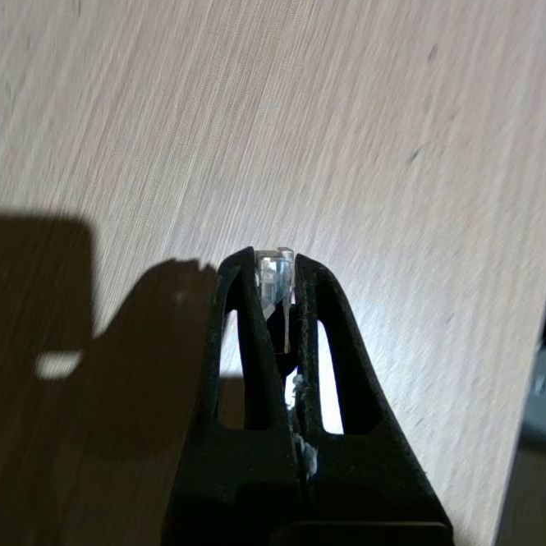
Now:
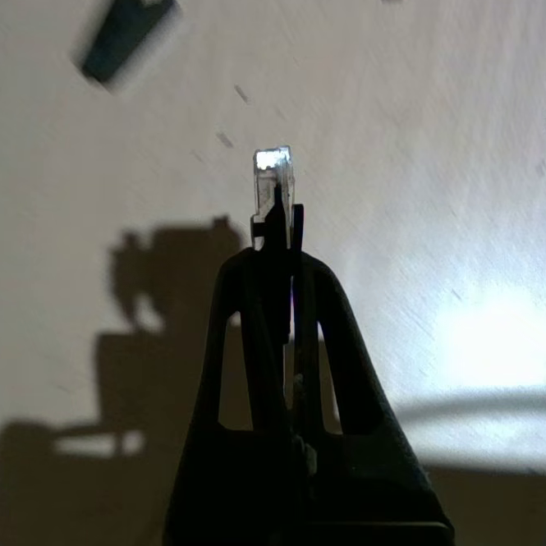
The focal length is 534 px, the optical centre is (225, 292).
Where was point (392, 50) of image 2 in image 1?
out of view
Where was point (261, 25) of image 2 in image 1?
out of view
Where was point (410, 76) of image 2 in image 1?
[267, 4]
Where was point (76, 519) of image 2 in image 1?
out of view
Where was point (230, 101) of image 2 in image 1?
out of view
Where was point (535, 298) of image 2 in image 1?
[393, 319]
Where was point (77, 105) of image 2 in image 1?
out of view
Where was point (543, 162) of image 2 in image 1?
[415, 148]
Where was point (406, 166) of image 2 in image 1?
[250, 120]
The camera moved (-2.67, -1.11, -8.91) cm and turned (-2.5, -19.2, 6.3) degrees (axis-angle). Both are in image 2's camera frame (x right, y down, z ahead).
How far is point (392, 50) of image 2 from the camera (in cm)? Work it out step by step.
Match in image 1: out of view, so can't triangulate
Estimated depth: about 27.0 cm
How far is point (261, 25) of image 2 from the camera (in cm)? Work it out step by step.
Match in image 1: out of view, so can't triangulate
Estimated depth: about 28.6 cm
